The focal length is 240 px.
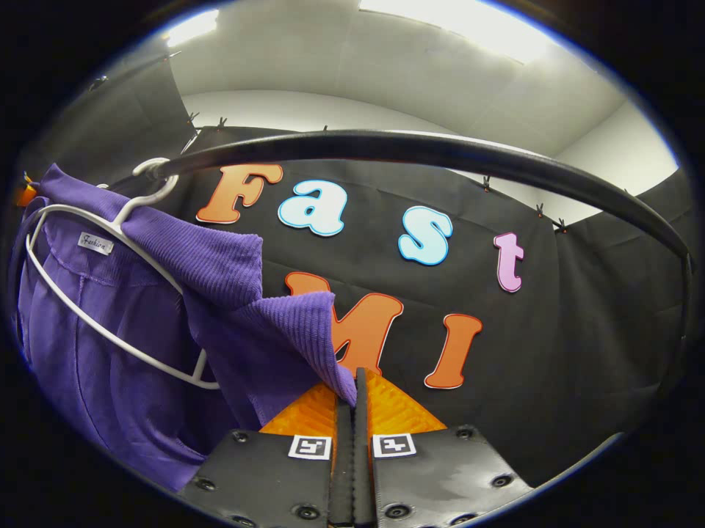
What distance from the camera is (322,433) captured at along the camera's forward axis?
7.0 centimetres

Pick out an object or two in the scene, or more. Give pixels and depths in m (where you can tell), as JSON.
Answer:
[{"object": "shirt", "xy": [189, 295]}, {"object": "rail", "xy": [434, 154], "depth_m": 0.094}]

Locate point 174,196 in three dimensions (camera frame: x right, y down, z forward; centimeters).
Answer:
(-71.2, -31.7, 71.0)

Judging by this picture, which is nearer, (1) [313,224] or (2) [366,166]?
(1) [313,224]

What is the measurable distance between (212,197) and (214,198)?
13 mm

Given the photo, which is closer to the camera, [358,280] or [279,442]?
[279,442]

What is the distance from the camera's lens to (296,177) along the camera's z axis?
0.841 meters

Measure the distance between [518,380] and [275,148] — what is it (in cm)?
104.6

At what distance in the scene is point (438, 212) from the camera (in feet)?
2.856

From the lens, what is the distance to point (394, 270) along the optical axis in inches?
29.24

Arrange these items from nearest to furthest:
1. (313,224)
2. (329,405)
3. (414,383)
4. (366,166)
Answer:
1. (329,405)
2. (414,383)
3. (313,224)
4. (366,166)

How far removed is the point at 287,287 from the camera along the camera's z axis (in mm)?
669

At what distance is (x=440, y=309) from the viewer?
0.710 metres

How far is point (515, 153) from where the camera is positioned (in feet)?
0.254

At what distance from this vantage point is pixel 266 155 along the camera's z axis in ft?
0.408

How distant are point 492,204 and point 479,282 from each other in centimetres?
48.2

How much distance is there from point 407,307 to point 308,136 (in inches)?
25.99

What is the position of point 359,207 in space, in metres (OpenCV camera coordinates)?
(0.025, -0.228, 0.822)
